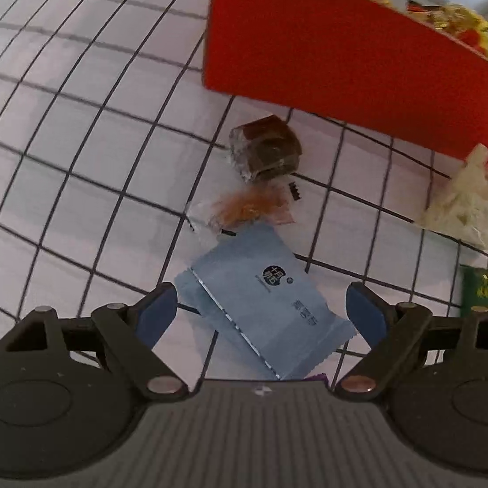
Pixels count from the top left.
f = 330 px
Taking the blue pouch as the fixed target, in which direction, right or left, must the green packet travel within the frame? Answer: left
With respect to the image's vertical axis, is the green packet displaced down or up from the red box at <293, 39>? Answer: down
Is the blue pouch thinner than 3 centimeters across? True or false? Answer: False.
